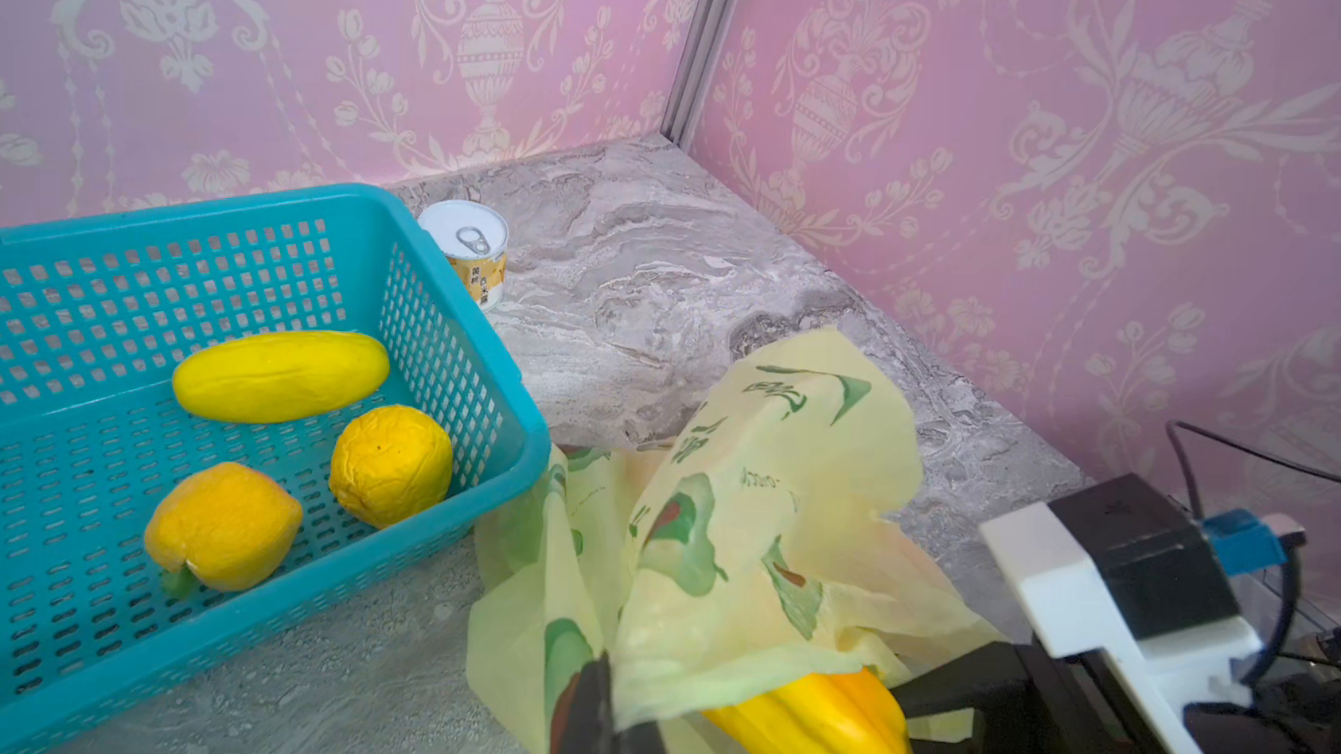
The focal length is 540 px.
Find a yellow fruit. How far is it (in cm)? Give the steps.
Location: (266, 378)
Edges: (276, 332), (285, 421)
Size in the image = √((285 − 276)² + (421 − 332)²) = 89 px
Real size ≈ 5.5 cm
Distance from the camera = focal length × real size ÷ size in the image = 540 × 5.5 ÷ 89 = 33.4 cm
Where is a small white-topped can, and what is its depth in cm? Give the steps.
Location: (468, 229)
Edges: (446, 200), (504, 280)
Size in the image = √((504 − 446)² + (280 − 200)²) = 99 px
Real size ≈ 8.1 cm
Distance from the camera = focal length × real size ÷ size in the image = 540 × 8.1 ÷ 99 = 44.2 cm
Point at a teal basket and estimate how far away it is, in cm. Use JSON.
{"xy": [27, 438], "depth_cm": 33.1}
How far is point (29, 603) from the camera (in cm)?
27.8
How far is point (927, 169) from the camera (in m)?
0.611
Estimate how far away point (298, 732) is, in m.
0.275
